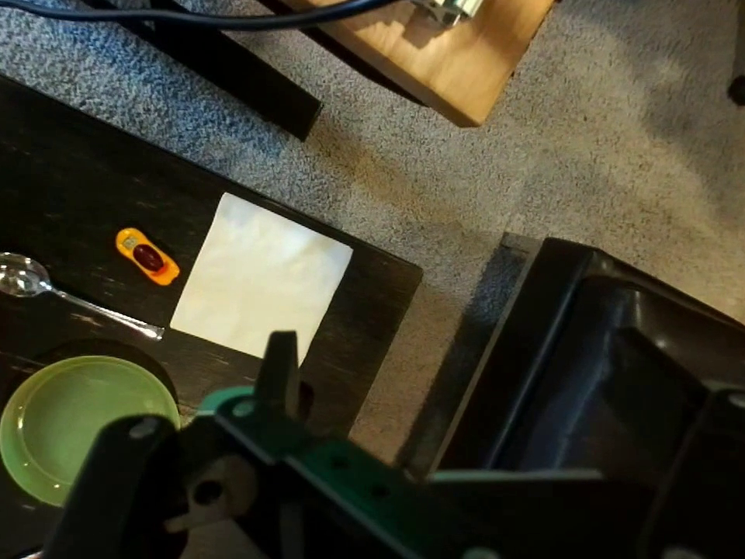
Question: Would the green plate at 88,390 sit on the right once the photo is rotated through 180 degrees?
Answer: yes

Question: To back away from the green plate at 88,390, should the gripper move toward the left or right side of the image?
Answer: right

